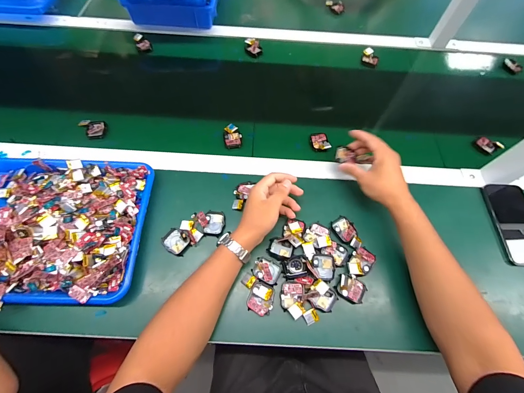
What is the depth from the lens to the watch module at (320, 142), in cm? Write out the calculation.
Edge pixels: (310, 144), (331, 144)
Actual size across the line of sight ≈ 4.5 cm
Size in pixels = 331 − 310 = 21 px
Focal length ≈ 260 px
Distance = focal length × actual size / size in pixels = 260 × 4.5 / 21 = 55.7 cm
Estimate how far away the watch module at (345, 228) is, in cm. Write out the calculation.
Edge pixels: (334, 220), (353, 239)
Actual size across the line of sight ≈ 4.9 cm
Size in pixels = √((353 − 334)² + (239 − 220)²) = 27 px
Distance = focal length × actual size / size in pixels = 260 × 4.9 / 27 = 47.2 cm
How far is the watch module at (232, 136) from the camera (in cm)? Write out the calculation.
Edge pixels: (232, 123), (232, 149)
Actual size across the line of sight ≈ 5.5 cm
Size in pixels = 149 − 123 = 26 px
Distance = focal length × actual size / size in pixels = 260 × 5.5 / 26 = 55.0 cm
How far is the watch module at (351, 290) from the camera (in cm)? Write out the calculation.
Edge pixels: (337, 284), (364, 293)
Actual size across the line of sight ≈ 4.8 cm
Size in pixels = √((364 − 337)² + (293 − 284)²) = 28 px
Distance = focal length × actual size / size in pixels = 260 × 4.8 / 28 = 44.6 cm
